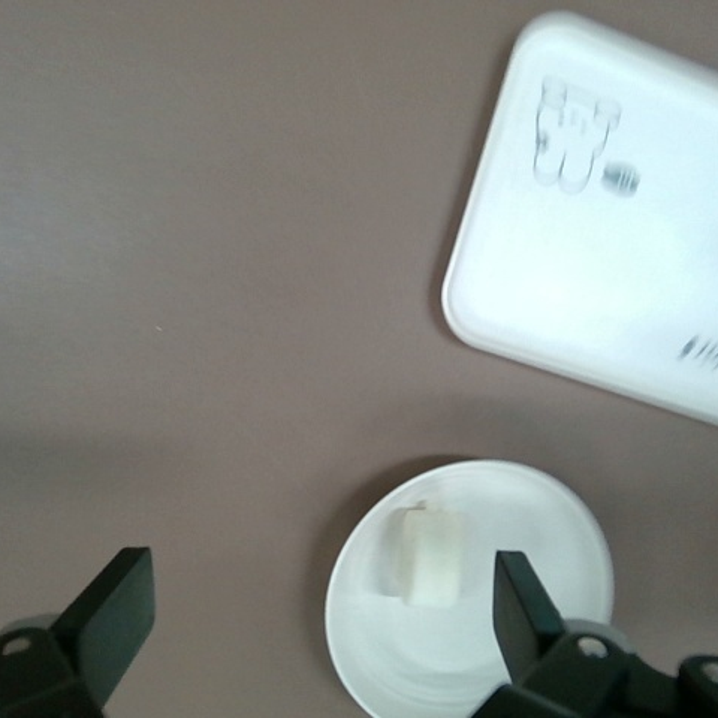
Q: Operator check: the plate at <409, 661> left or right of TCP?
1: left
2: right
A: 2
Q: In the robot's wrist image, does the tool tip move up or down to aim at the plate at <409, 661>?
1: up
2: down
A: 2
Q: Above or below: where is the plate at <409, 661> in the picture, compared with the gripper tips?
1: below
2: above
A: 1
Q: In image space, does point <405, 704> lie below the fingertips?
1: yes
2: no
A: 1
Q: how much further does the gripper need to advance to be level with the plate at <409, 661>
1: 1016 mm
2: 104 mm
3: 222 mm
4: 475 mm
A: 3
